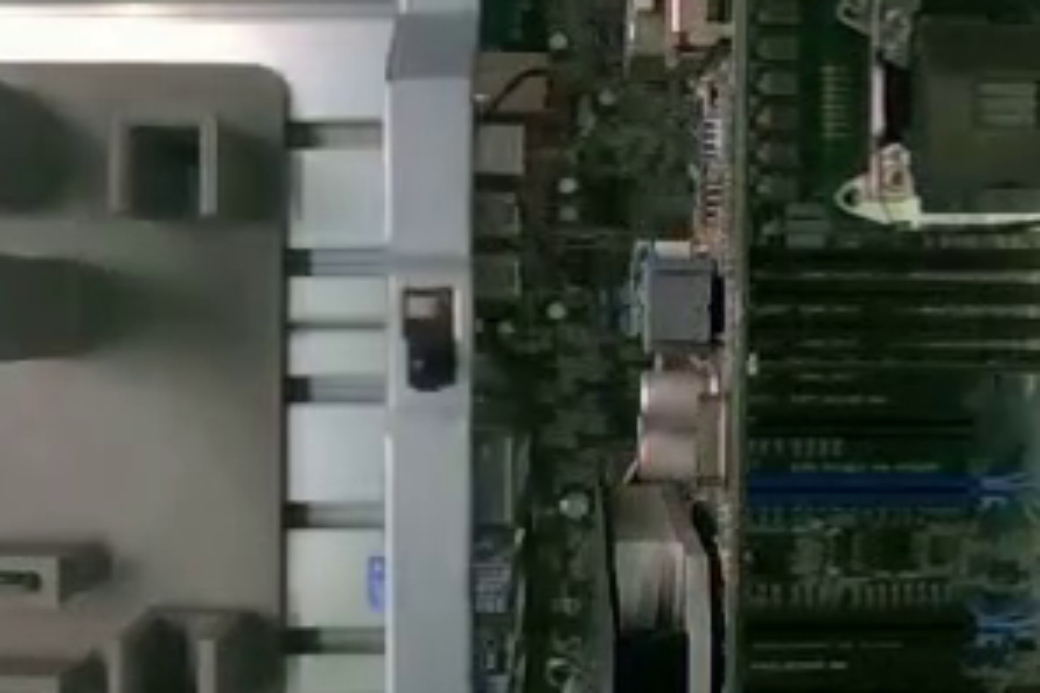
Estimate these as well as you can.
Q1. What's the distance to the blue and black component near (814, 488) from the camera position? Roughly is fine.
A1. 42 centimeters

